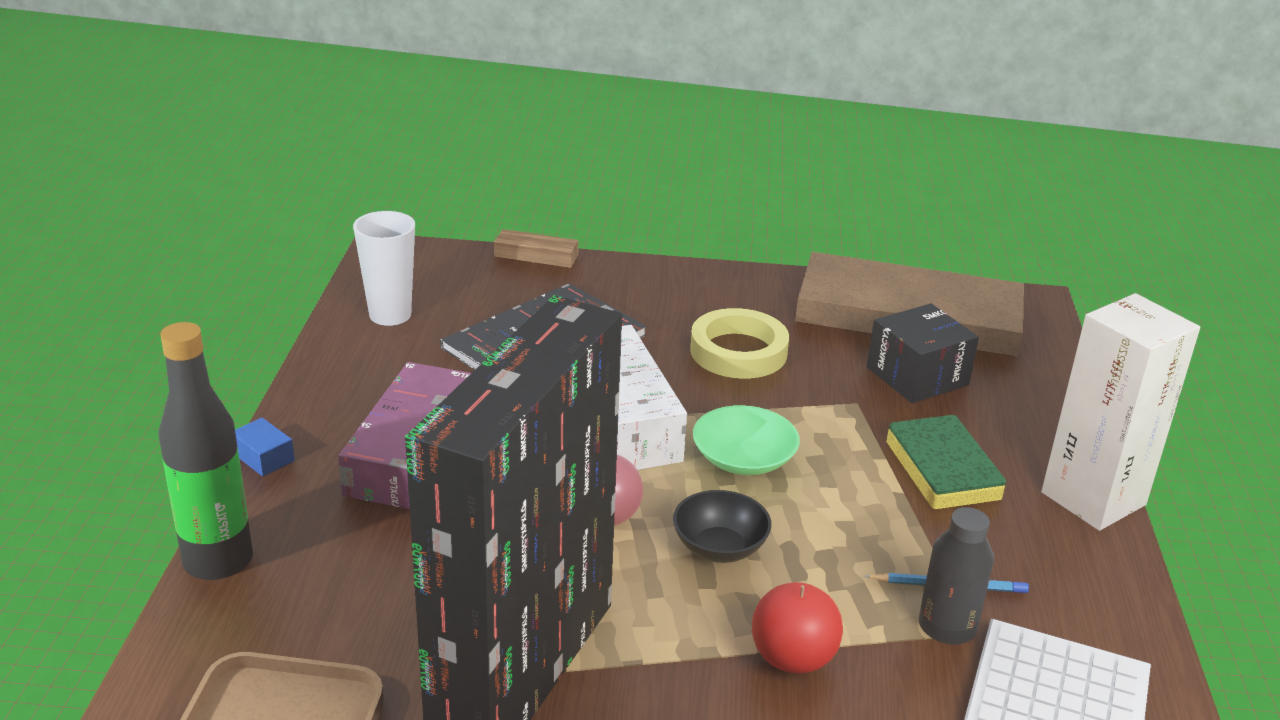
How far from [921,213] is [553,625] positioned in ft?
8.365

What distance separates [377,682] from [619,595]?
224mm

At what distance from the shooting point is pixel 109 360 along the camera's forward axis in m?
2.722

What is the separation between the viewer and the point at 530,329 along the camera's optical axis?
0.989m

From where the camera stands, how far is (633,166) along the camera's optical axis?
3.582 meters

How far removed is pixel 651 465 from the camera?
1.335 m

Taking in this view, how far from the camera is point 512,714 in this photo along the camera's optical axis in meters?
1.021

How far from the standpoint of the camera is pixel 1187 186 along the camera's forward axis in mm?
3615

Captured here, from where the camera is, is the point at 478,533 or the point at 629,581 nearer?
the point at 478,533

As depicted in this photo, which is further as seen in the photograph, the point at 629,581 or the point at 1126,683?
the point at 629,581

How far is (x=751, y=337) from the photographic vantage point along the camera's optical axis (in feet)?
5.085

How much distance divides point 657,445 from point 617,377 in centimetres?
29.4

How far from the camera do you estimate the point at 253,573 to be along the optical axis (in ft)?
3.904

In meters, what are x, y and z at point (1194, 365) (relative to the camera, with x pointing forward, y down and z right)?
(2.869, 0.011, 1.155)

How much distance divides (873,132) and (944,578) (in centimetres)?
286.1

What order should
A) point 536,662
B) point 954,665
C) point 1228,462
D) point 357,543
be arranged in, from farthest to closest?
1. point 1228,462
2. point 357,543
3. point 954,665
4. point 536,662

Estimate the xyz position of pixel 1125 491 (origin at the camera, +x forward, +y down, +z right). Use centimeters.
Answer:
(127.8, 12.2, 45.0)
